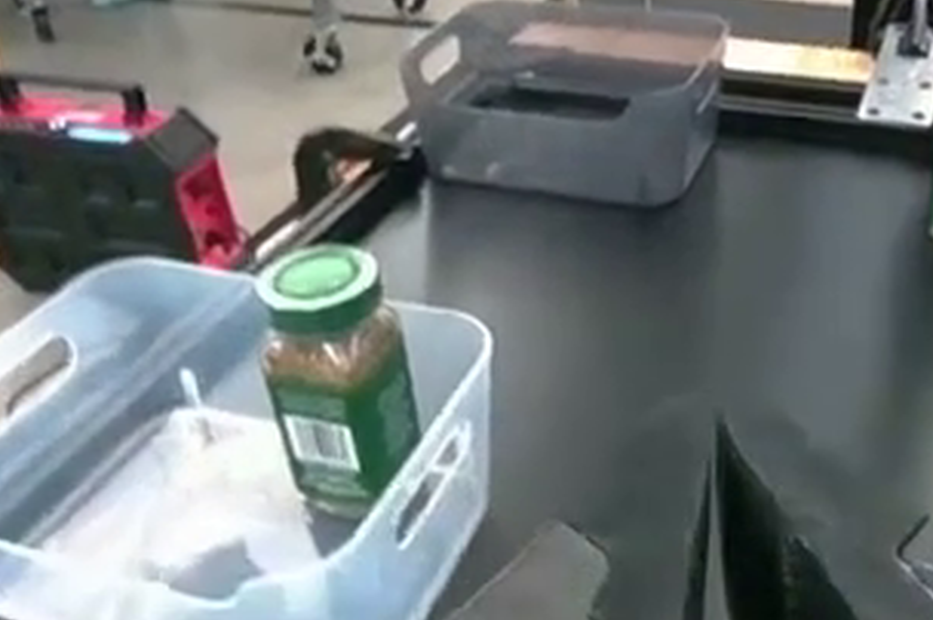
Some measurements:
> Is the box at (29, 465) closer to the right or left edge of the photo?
left
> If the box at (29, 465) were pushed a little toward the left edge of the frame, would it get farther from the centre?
yes
